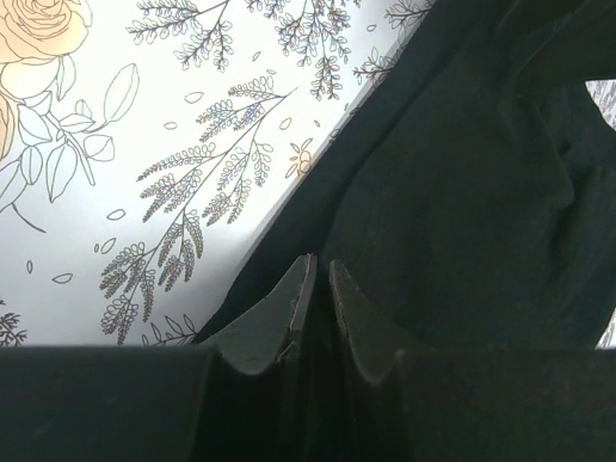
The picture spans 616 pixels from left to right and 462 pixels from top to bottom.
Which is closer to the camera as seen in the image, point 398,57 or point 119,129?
point 119,129

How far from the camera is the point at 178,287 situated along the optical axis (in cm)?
16.6

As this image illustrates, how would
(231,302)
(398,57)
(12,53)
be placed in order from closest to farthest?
(12,53) → (231,302) → (398,57)

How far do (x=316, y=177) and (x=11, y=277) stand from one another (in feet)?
0.357

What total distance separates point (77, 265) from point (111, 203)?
0.072 feet

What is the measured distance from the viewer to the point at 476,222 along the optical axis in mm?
226

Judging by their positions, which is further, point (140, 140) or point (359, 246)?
point (359, 246)

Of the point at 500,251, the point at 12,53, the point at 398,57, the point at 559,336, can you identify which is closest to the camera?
the point at 12,53

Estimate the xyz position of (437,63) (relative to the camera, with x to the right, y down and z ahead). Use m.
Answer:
(0.060, -0.078, 0.212)

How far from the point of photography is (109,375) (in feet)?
0.109

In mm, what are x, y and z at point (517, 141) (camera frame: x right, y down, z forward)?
(107, -46, 232)

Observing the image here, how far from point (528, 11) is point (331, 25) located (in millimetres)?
93

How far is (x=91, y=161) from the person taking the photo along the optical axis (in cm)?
14.7

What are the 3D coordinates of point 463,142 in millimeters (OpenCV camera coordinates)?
(74, -42, 219)

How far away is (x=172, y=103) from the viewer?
15.8 centimetres

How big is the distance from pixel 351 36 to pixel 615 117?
23.7 centimetres

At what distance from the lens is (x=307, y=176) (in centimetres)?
18.9

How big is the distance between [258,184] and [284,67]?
0.152 ft

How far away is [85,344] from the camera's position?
152 millimetres

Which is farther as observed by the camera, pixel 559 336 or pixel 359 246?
pixel 559 336

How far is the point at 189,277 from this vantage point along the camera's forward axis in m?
0.168

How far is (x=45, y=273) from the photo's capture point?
0.471 feet

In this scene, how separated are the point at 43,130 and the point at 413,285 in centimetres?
15.5
